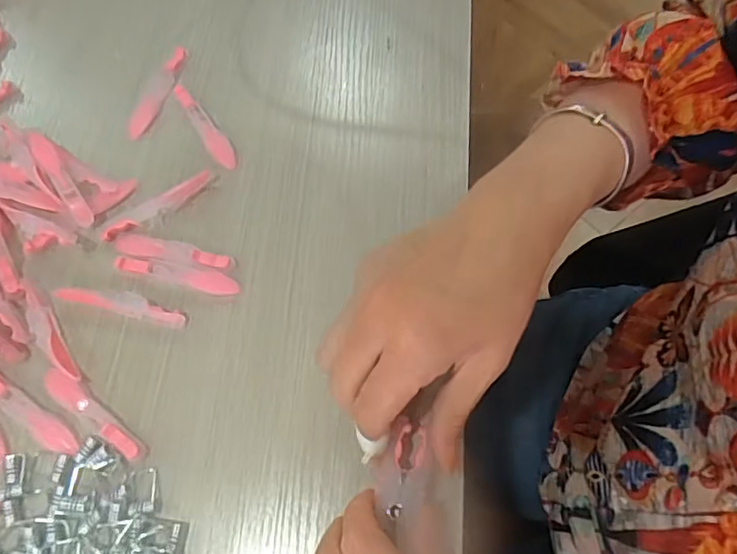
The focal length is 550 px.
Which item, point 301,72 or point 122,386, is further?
point 301,72

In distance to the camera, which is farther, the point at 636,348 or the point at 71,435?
the point at 636,348

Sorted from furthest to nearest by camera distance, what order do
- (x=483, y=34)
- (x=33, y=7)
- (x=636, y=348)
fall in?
(x=483, y=34), (x=33, y=7), (x=636, y=348)

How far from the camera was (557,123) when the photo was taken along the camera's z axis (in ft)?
0.956

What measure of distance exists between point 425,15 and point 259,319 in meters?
0.253

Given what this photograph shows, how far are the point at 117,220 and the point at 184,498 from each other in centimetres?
17.2

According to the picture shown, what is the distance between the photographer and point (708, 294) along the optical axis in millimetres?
280

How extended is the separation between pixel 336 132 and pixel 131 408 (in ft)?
0.696

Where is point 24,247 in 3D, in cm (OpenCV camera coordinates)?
(-21.6, -1.8, 34.7)

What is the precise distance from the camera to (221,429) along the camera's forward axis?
0.303 m

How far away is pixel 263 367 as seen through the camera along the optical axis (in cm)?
31.6

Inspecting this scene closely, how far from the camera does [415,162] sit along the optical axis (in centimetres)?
35.9

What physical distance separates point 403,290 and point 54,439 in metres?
0.211

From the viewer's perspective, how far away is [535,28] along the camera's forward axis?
132.5cm

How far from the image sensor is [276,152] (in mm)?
369

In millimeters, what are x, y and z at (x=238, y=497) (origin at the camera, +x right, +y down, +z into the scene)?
(-68, 115, 288)

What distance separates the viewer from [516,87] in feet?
4.186

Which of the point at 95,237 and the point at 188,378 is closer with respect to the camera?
the point at 188,378

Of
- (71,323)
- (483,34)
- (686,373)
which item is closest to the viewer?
(686,373)

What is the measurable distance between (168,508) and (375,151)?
0.243 m

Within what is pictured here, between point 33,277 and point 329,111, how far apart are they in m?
0.215

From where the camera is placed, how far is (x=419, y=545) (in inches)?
9.67

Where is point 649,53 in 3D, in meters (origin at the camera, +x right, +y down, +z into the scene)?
(0.151, -0.120, 0.298)
